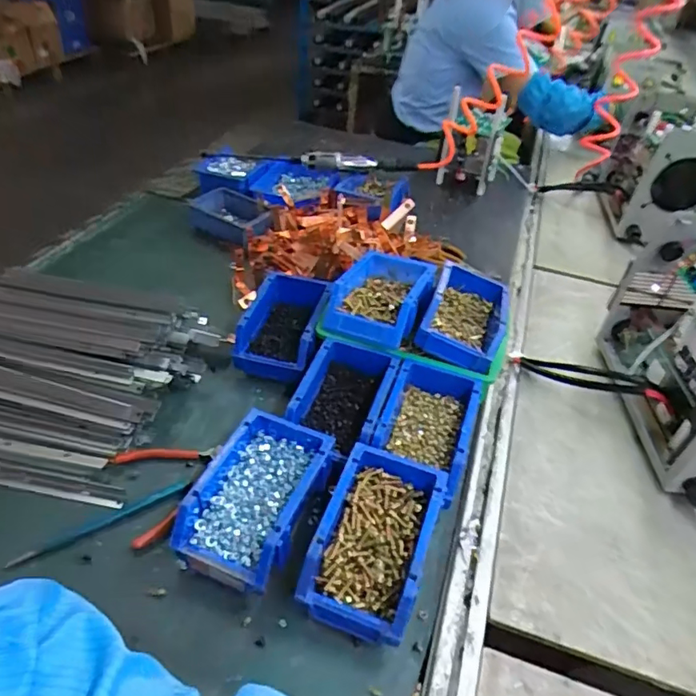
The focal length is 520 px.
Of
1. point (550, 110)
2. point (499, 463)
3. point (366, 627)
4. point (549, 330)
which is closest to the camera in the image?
point (366, 627)

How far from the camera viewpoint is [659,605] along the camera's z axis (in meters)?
0.529

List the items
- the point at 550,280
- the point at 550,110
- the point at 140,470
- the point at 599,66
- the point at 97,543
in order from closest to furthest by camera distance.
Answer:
the point at 97,543 → the point at 140,470 → the point at 550,280 → the point at 550,110 → the point at 599,66

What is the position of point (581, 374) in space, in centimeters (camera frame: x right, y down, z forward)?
(32.3, 3.7, 72.2)

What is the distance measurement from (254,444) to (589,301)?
2.283 feet

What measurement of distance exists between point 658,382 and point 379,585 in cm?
47.9

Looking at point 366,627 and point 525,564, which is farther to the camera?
point 525,564

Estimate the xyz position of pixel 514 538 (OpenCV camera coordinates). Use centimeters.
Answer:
(18.4, 21.1, 57.6)

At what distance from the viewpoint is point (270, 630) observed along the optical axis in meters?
0.474

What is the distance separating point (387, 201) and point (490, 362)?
49.0 cm

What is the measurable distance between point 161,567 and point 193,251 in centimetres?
61.8

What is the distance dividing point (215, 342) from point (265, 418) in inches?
7.96

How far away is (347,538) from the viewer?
0.491 meters

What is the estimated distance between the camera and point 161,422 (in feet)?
2.077

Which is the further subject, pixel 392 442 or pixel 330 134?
pixel 330 134

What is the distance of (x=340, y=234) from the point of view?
2.854 feet

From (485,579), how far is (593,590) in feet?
0.359

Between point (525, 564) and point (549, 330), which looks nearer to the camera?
point (525, 564)

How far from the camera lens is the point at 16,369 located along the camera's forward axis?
61.9 cm

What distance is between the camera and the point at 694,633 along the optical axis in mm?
511

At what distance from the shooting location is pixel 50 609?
301mm

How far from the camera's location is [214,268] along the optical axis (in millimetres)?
923

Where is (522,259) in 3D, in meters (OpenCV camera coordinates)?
(0.345, -0.175, 1.033)
